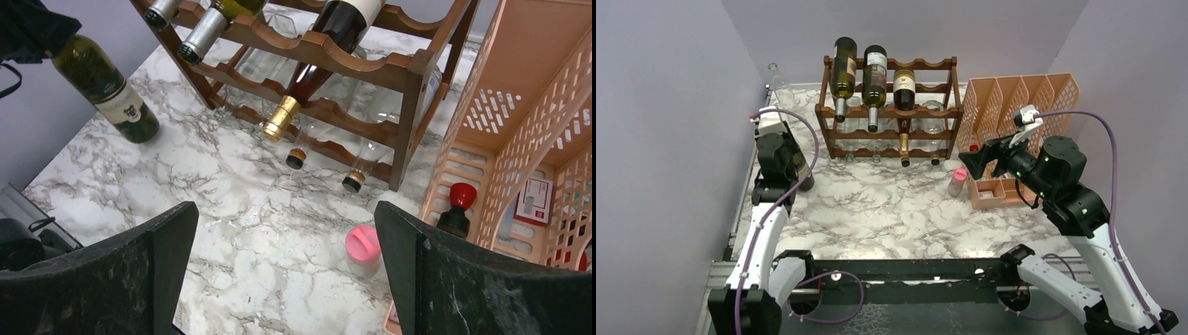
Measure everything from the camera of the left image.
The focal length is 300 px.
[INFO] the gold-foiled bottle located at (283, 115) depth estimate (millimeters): 415
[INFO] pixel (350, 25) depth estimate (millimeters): 432
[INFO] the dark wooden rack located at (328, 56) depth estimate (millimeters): 316
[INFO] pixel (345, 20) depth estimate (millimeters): 430
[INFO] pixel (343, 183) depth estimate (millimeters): 459
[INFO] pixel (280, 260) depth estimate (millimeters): 480
